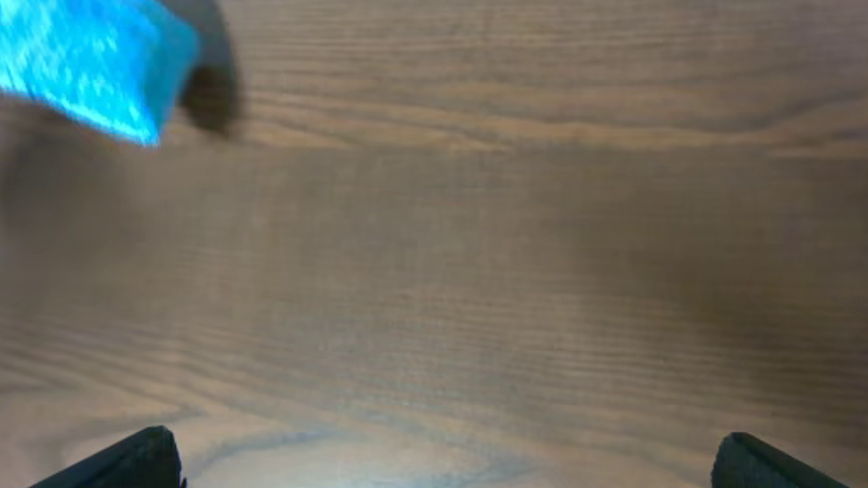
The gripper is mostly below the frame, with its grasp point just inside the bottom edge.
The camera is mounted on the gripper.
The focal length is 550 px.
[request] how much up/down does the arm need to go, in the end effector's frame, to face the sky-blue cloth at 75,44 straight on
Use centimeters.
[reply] up 6.1 cm
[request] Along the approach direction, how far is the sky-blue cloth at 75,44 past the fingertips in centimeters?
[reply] ~26.0 cm
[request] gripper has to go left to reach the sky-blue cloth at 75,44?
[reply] yes
